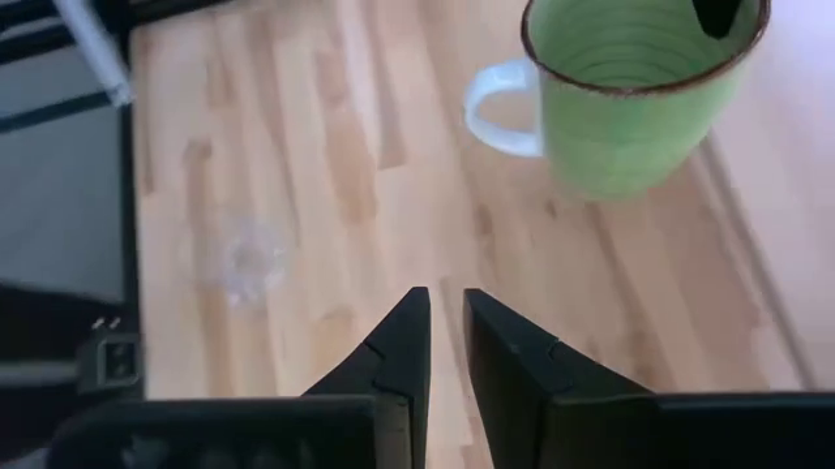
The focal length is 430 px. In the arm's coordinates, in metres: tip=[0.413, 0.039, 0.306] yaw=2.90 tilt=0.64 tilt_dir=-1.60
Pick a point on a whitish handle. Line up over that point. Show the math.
Whitish handle: at (496, 111)
Spot straight below the gripper: (476, 339)
Error right in the image ≈ 0.030 m
Error up in the image ≈ 0.241 m
Image right, in the arm's axes = (cos(yaw), sin(yaw)) = (cos(2.90), sin(2.90)) = (-0.971, 0.239)
Image up, in the arm's axes = (-sin(yaw), cos(yaw)) = (-0.239, -0.971)
Move = error right × image right + error up × image up = 0.030 × (-0.971, 0.239) + 0.241 × (-0.239, -0.971) = (-0.087, -0.227) m
New position = tip + move = (0.413, 0.039) + (-0.087, -0.227) = (0.326, -0.188) m
Distance to move = √((-0.087)² + (-0.227)²) = 0.243 m
Lined up to begin with (within 0.02 m)? 0.243 ≥ 0.02, so no
